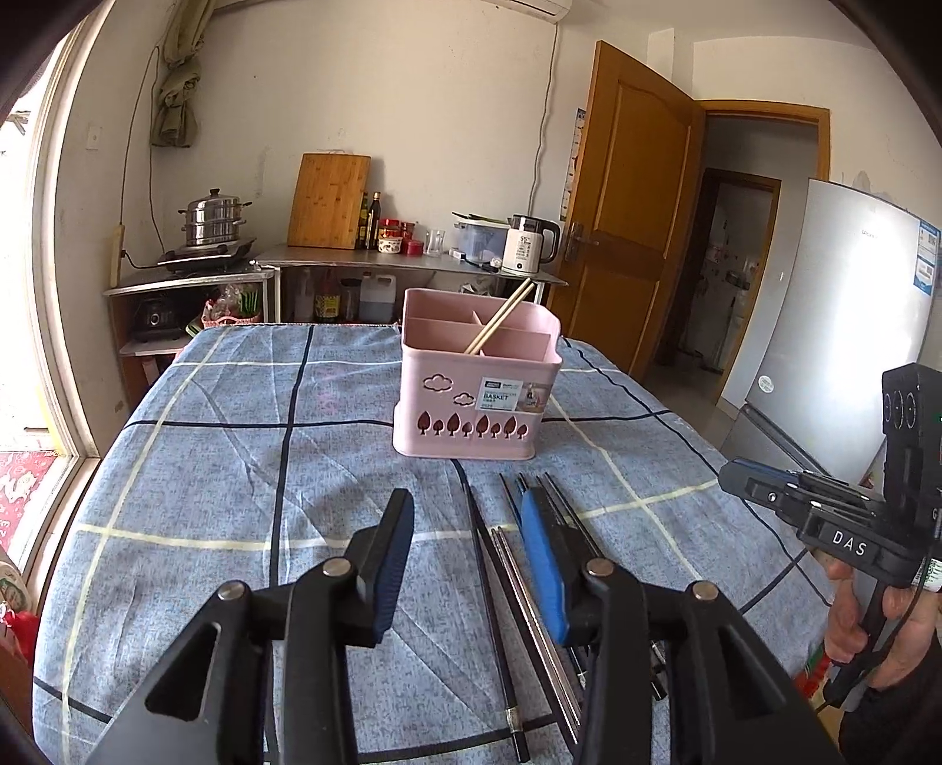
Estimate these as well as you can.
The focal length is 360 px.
If every pixel's x were replaced by width minus x, which side would the blue checked desk cloth at x=191, y=489 land on, right or left?
1. left 2. right
=> 2.
Which way should the blue checked desk cloth at x=191, y=489 be pushed to move it toward the middle of the photo, left or right?
1. left 2. right
=> 2.
